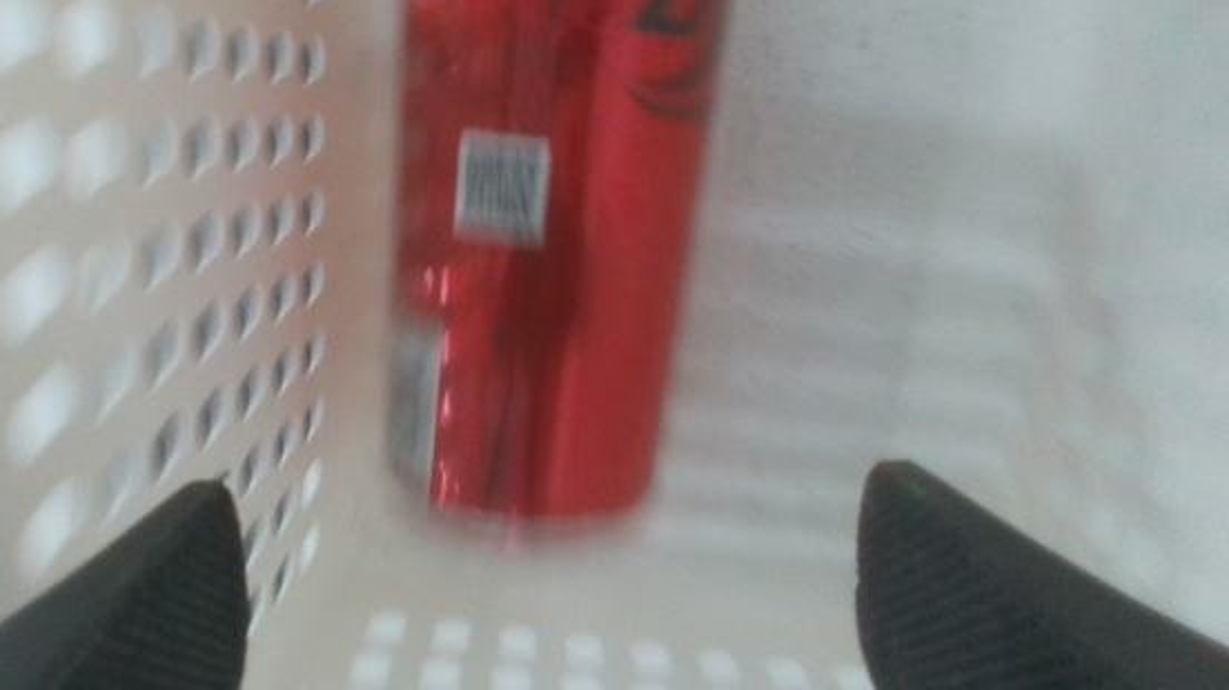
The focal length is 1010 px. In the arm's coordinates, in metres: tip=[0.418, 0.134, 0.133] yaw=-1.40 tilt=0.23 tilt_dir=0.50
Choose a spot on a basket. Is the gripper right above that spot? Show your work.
Basket: pixel (139, 223)
Going straight down, the gripper lands at: (574, 374)
Error right in the picture ~ -0.064 m
Error up in the picture ~ 0.036 m
Picture right, in the arm's axes = (cos(yaw), sin(yaw)) = (cos(-1.40), sin(-1.40)) = (0.170, -0.985)
Picture up, in the arm's axes = (-sin(yaw), cos(yaw)) = (0.985, 0.170)
Move = error right * picture right + error up * picture up = -0.064 * (0.170, -0.985) + 0.036 * (0.985, 0.170) = (0.025, 0.069) m
Goal = tip + move = (0.418, 0.134) + (0.025, 0.069) = (0.443, 0.203) m
Distance to move = sqrt(0.025**2 + 0.069**2) = 0.073 m
Lined up (within 0.02 m)? 0.073 >= 0.02, so no
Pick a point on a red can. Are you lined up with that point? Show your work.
Red can: pixel (551, 201)
Going straight down, the gripper lands at: (574, 374)
Error right in the picture ~ -0.003 m
Error up in the picture ~ 0.034 m
Picture right, in the arm's axes = (cos(yaw), sin(yaw)) = (cos(-1.40), sin(-1.40)) = (0.170, -0.985)
Picture up, in the arm's axes = (-sin(yaw), cos(yaw)) = (0.985, 0.170)
Move = error right * picture right + error up * picture up = -0.003 * (0.170, -0.985) + 0.034 * (0.985, 0.170) = (0.033, 0.009) m
Goal = tip + move = (0.418, 0.134) + (0.033, 0.009) = (0.451, 0.143) m
Distance to move = sqrt(0.033**2 + 0.009**2) = 0.034 m
Lined up (within 0.02 m)? 0.034 >= 0.02, so no
